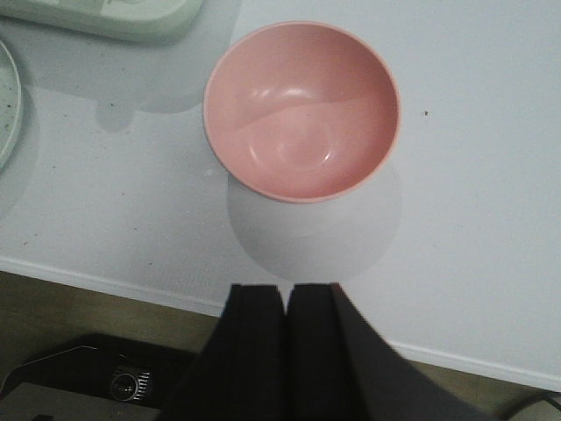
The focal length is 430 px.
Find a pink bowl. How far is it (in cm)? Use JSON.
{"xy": [302, 103], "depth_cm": 34.7}
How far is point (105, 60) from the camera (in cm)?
36.5
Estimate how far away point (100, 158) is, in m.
0.342
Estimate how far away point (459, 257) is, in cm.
32.6
